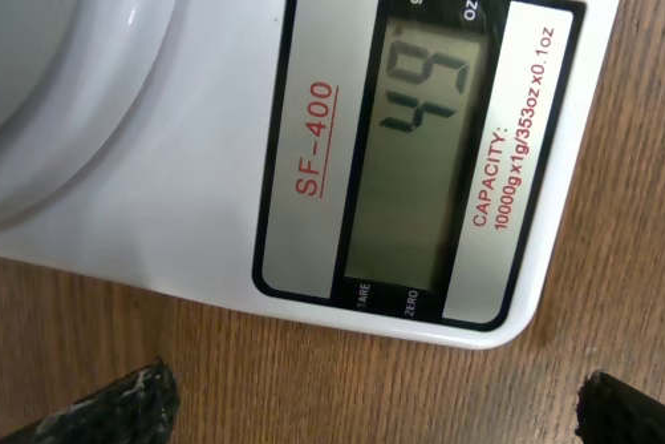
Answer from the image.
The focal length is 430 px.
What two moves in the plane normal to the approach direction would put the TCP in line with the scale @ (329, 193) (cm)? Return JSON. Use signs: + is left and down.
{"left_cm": 1.1, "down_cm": -4.2}
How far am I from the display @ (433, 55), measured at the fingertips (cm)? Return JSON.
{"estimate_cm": 7.1}
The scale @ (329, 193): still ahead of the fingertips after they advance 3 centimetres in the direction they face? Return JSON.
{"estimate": false}
